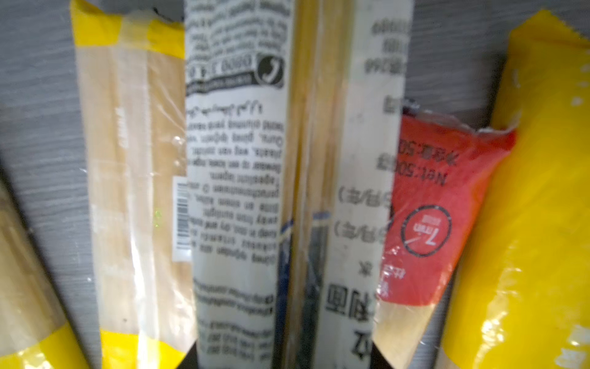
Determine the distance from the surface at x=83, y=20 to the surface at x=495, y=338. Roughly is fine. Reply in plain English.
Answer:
distance from the surface at x=83, y=20 to the surface at x=495, y=338 is roughly 23 centimeters
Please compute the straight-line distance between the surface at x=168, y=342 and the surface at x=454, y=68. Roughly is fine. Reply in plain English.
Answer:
The distance separating the surface at x=168, y=342 and the surface at x=454, y=68 is roughly 19 centimeters.
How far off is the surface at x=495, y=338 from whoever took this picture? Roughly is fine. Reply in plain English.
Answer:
From the look of it, the surface at x=495, y=338 is 10 centimeters from the camera.
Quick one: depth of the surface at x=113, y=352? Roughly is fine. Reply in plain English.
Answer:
In camera coordinates, the surface at x=113, y=352 has a depth of 11 centimeters.
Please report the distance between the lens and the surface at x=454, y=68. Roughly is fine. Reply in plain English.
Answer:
The surface at x=454, y=68 sits 10 centimeters from the camera.
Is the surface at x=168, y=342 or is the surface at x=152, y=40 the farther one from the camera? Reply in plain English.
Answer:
In this photo, of the surface at x=168, y=342 and the surface at x=152, y=40, the more distant one is the surface at x=168, y=342.
